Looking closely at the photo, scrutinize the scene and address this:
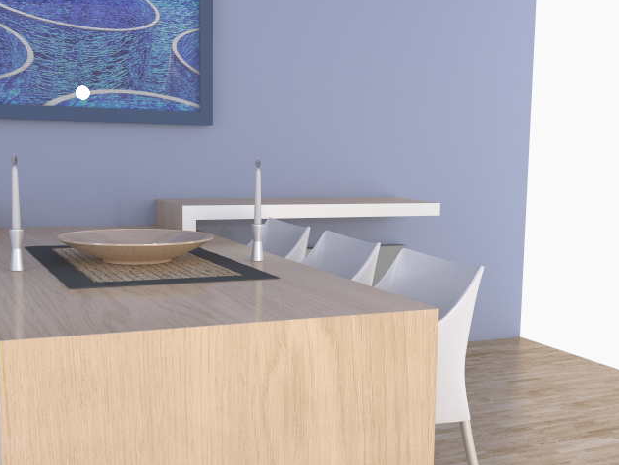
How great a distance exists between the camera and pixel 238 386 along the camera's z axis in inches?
75.6

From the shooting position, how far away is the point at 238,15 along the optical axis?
168 inches

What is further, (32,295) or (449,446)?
(449,446)

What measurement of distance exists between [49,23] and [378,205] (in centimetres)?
167

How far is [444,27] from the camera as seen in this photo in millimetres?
4722

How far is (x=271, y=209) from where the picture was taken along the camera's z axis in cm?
393

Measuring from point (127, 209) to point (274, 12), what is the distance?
1.20 meters

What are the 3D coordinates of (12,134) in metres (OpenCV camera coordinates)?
(-1.30, -0.43, 3.90)

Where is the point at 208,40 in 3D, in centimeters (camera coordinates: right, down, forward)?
(-47, -90, 414)

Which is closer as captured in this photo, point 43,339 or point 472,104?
point 43,339

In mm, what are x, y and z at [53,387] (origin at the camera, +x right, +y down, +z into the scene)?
(-511, 309, 1759)

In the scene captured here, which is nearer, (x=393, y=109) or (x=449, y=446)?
(x=449, y=446)

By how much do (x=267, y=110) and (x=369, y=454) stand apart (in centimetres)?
258

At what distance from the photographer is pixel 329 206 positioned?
13.3 ft

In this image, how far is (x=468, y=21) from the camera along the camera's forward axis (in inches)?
188

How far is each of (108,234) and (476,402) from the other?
177 cm

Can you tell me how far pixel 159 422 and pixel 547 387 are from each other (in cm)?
262

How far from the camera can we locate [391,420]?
82.1 inches

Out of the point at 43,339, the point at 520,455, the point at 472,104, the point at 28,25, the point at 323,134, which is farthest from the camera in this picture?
the point at 472,104

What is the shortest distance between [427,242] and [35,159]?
6.86 feet

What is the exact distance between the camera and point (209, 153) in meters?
4.26

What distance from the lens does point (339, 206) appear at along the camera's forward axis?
406cm

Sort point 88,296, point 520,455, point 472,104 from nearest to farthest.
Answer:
point 88,296 < point 520,455 < point 472,104
